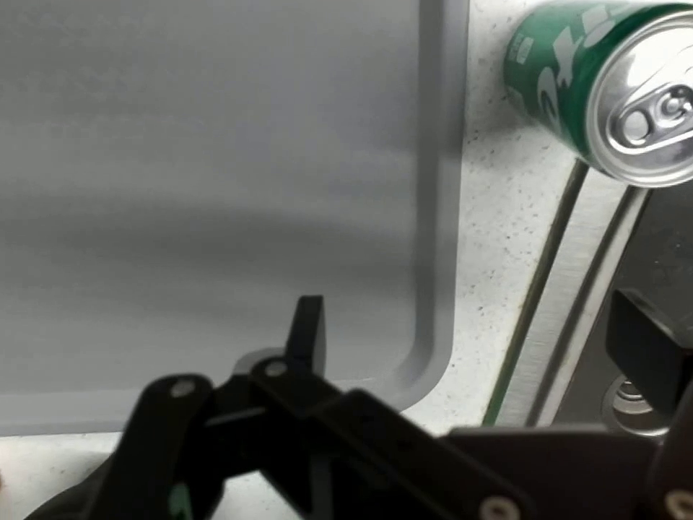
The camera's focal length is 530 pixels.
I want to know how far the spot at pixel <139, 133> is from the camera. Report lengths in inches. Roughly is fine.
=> 10
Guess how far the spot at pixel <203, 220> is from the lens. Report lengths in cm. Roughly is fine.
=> 29
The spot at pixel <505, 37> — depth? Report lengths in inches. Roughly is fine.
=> 10
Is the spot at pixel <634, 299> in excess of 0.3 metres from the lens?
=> no
